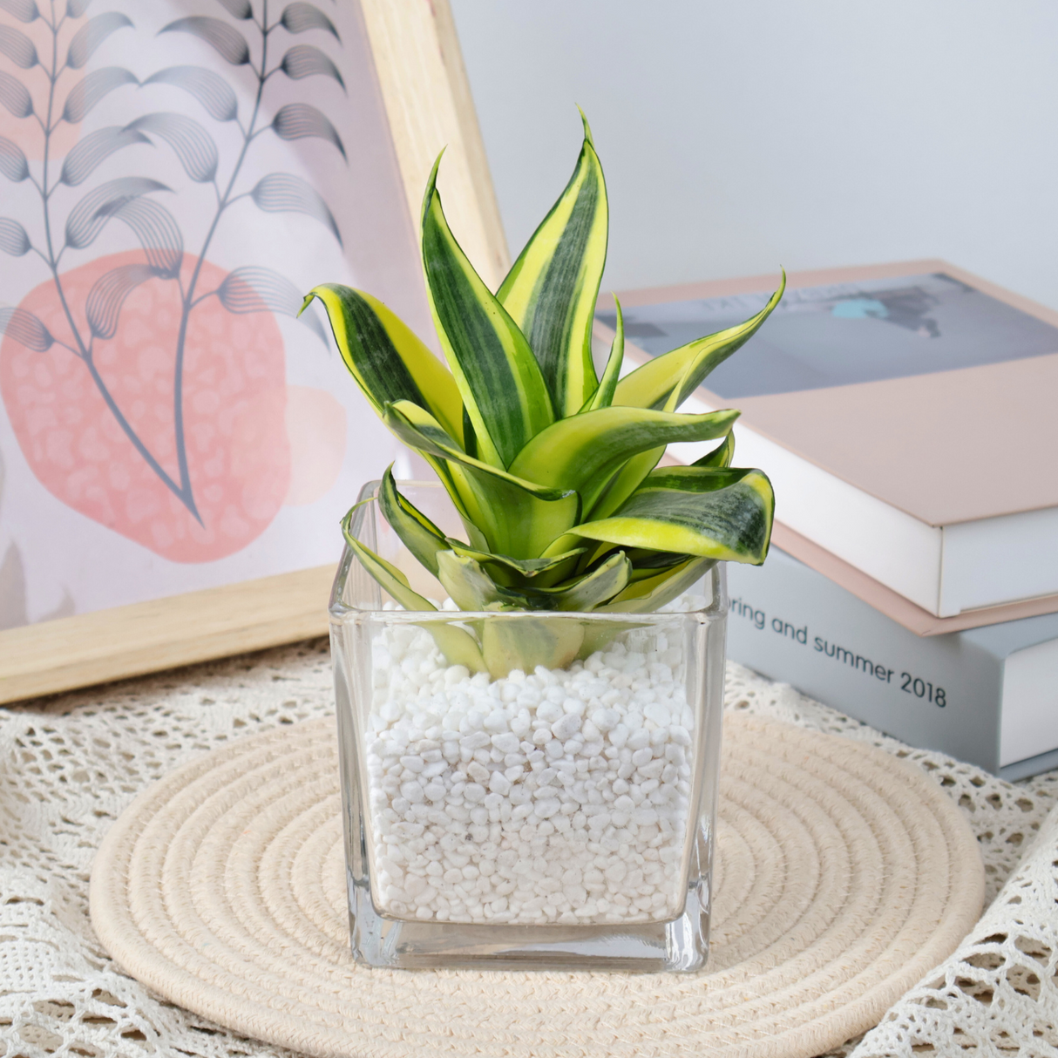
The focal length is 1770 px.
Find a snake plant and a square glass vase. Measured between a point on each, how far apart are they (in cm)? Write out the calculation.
Snake plant: at (546, 434), depth ≈ 44.9 cm
Square glass vase: at (525, 770), depth ≈ 46.6 cm
Offset across the image ≈ 8.8 cm
Depth offset = 46.6 − 44.9 = 1.7 cm
Straight-line distance = √(offset across the image² + depth offset²) = √(8.8² + 1.7²) = 9.0 cm
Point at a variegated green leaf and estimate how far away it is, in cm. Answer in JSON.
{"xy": [481, 344], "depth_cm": 45.7}
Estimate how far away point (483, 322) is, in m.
0.457
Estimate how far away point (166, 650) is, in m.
0.641
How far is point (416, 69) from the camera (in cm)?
69.6
